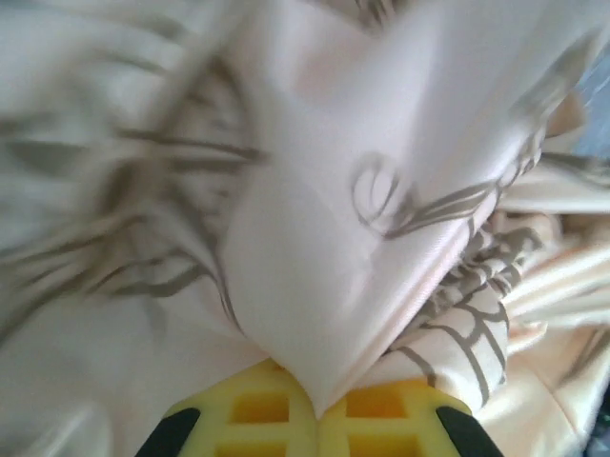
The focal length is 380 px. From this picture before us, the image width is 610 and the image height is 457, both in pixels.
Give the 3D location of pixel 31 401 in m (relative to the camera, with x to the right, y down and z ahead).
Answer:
(-0.084, 0.052, 0.112)

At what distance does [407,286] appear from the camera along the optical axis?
0.071m

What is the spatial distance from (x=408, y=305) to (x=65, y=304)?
0.109 metres

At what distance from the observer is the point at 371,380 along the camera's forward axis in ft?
0.234

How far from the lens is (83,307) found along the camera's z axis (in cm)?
12.1

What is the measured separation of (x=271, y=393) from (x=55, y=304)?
88mm

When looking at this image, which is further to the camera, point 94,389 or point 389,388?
point 94,389

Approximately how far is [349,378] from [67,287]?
9.8 centimetres

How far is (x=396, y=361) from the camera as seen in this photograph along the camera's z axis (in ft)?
0.240

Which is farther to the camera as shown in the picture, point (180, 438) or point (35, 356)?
point (35, 356)

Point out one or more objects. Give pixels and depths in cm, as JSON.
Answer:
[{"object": "t-shirt", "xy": [324, 286], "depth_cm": 7.5}]

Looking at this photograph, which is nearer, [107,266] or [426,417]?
[426,417]

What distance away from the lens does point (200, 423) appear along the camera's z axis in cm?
5.9

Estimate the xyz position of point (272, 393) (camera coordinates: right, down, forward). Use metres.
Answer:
(-0.007, 0.031, 0.071)

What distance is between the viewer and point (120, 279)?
0.123 m

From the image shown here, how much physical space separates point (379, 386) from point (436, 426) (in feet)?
0.048

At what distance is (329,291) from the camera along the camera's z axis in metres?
0.074

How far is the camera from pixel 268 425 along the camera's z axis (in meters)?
0.059
